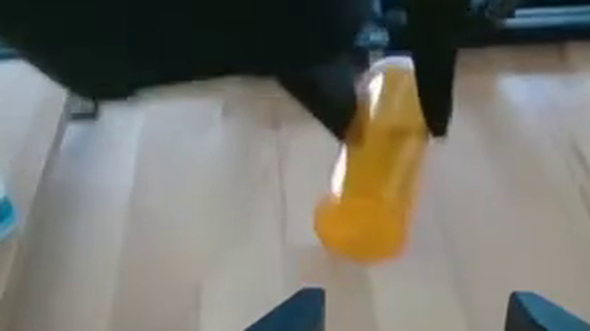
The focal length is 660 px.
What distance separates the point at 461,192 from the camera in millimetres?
427

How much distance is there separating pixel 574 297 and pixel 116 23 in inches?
13.41

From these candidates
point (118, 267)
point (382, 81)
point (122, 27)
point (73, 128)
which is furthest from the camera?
point (73, 128)

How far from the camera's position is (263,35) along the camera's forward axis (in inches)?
3.46

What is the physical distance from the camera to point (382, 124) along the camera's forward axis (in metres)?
0.188

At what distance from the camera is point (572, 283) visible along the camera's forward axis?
0.366 metres

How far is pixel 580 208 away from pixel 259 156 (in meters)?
0.219

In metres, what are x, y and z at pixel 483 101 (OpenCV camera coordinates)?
(0.147, -0.049, 0.501)

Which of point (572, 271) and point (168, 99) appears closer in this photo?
point (572, 271)

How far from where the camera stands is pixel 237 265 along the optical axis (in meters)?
0.390

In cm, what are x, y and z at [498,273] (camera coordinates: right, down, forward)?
(12.0, 6.4, 37.5)

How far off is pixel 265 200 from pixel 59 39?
0.343 metres

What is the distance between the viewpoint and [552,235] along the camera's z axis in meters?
0.395

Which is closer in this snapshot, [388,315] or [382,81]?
[382,81]

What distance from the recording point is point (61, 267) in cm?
39.5

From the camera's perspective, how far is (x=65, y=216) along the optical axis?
42.7 cm

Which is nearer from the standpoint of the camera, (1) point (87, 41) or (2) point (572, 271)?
(1) point (87, 41)

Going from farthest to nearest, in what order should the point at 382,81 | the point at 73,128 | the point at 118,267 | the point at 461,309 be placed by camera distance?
the point at 73,128, the point at 118,267, the point at 461,309, the point at 382,81

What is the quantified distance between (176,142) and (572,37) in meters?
0.348

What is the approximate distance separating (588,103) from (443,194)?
0.162 m

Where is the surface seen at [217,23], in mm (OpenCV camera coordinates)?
(-10, -18, 87)

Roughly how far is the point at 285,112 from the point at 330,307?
0.601 feet

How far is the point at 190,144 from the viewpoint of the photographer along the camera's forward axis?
1.563ft
